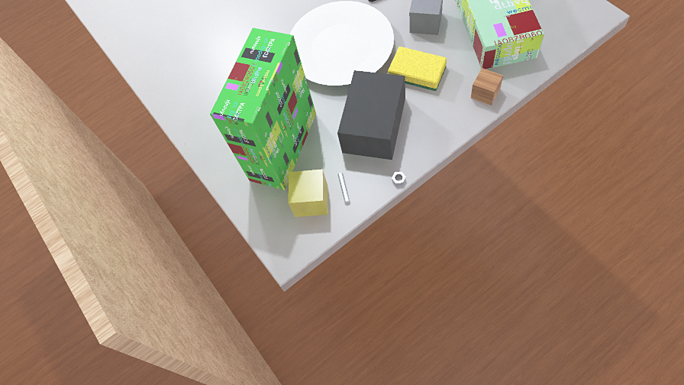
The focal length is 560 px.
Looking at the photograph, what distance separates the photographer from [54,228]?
676 millimetres

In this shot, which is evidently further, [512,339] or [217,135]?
[512,339]

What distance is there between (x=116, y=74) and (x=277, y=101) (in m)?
1.663

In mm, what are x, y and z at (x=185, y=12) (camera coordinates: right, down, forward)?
(-312, -358, 1114)

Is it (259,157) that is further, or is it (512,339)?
(512,339)

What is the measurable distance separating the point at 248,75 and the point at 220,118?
7.3cm

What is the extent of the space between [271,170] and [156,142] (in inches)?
52.28

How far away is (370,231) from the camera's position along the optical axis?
179.1cm

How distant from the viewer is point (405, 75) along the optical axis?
37.52 inches

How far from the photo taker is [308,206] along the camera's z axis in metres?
0.854

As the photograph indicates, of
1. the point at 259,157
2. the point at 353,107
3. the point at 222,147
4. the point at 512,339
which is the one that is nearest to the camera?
the point at 259,157

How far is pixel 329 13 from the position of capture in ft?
3.439

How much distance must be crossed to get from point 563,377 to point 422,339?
39.3cm

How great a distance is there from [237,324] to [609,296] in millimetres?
1082

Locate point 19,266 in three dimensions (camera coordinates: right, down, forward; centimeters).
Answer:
(-108.9, 25.1, 189.0)

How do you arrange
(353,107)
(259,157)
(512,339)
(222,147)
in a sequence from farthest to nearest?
(512,339), (222,147), (353,107), (259,157)

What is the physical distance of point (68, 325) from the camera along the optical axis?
1.776 m

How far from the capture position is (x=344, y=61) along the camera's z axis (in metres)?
1.006

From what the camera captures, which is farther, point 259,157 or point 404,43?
point 404,43

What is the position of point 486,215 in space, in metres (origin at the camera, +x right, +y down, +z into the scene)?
(0.457, 0.071, 1.767)

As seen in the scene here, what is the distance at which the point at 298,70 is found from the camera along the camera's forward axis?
2.768 feet

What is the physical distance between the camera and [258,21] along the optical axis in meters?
1.080

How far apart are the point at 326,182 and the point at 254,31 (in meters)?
0.254
